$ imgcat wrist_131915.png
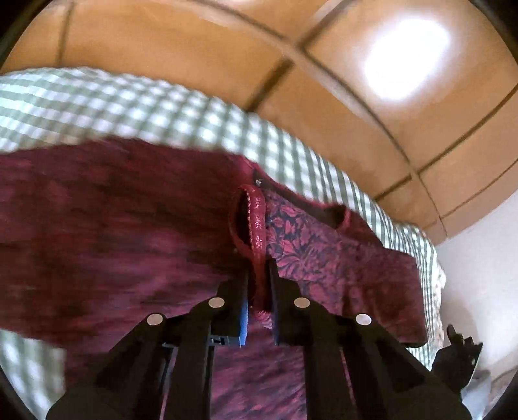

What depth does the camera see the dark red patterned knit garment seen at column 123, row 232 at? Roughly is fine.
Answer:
4 inches
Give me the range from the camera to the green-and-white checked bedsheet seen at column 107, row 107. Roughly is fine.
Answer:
6 inches
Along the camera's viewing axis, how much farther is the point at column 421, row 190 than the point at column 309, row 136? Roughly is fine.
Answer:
4 inches
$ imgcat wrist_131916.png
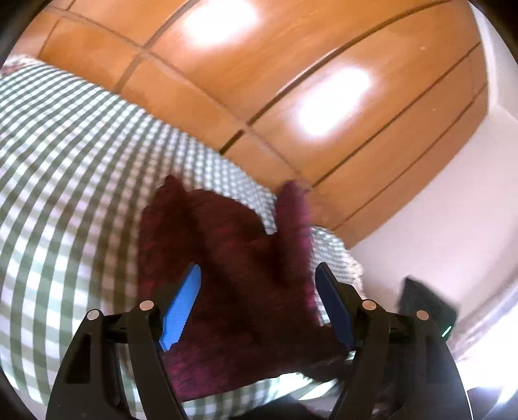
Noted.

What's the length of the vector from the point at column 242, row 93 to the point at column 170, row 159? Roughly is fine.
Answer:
11 inches
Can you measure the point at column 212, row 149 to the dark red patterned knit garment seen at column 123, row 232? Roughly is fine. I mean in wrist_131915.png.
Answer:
5 inches
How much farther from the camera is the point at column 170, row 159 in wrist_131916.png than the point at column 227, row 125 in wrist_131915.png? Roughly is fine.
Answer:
6 inches
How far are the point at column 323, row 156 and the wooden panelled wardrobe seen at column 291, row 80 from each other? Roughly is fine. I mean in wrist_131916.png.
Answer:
12 inches
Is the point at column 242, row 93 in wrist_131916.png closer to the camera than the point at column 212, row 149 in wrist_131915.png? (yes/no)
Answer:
no
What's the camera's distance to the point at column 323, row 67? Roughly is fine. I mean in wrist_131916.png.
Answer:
18 inches
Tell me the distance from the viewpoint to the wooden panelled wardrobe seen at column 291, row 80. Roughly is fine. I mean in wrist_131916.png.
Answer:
19 inches
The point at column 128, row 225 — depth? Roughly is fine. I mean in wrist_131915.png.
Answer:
4 inches
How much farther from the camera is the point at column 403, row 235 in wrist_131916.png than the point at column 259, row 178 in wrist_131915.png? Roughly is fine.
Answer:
36 inches
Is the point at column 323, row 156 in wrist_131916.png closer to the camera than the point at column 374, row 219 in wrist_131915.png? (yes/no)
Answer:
no
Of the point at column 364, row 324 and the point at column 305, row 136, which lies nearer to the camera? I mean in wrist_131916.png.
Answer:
the point at column 364, row 324
